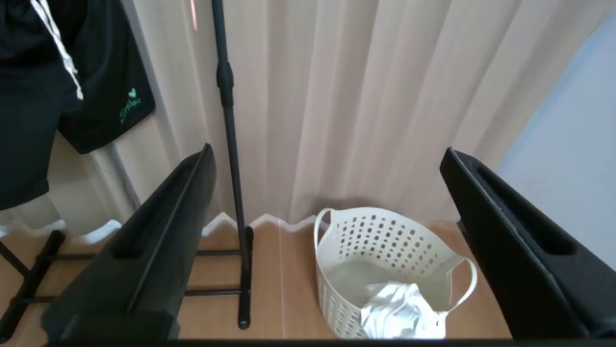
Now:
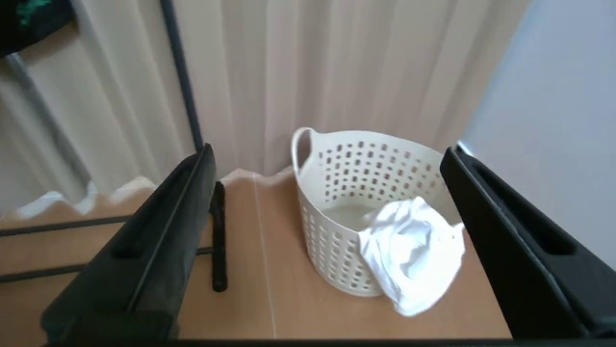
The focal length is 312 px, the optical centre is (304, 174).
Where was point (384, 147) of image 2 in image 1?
[393, 222]
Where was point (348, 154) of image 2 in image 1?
[362, 224]
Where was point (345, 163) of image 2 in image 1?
[358, 230]
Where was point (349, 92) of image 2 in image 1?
[369, 166]
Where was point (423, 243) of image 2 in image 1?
[411, 327]
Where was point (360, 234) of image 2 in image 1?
[361, 311]
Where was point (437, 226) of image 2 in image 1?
[424, 314]
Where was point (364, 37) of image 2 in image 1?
[386, 128]
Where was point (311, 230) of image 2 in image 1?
[323, 293]
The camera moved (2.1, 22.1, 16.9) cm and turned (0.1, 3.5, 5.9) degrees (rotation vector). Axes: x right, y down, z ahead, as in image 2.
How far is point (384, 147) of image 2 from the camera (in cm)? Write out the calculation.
Match in image 1: (393, 222)
Lens distortion: small
Corrected for the turn = (393, 222) rotated by (-0.1, -3.5, -5.9) degrees = (377, 214)
Shift in y = 214 - 147 = 67 px
Pixels from centre = 214 - 174 = 40 px
Depth = (focal length × move down - pixels from centre × move ahead) / shift = (312 × 22.1 - 40 × 16.9) / 67 = (6895.2 - 676) / 67 = 6219.2 / 67 = 92.8 cm
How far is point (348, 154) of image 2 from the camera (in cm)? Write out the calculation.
Match in image 1: (362, 224)
Lens distortion: small
Corrected for the turn = (362, 224) rotated by (-0.1, -3.5, -5.9) degrees = (347, 219)
Shift in y = 219 - 154 = 65 px
Pixels from centre = 219 - 174 = 45 px
Depth = (focal length × move down - pixels from centre × move ahead) / shift = (312 × 22.1 - 45 × 16.9) / 65 = (6895.2 - 760.5) / 65 = 6134.7 / 65 = 94.4 cm
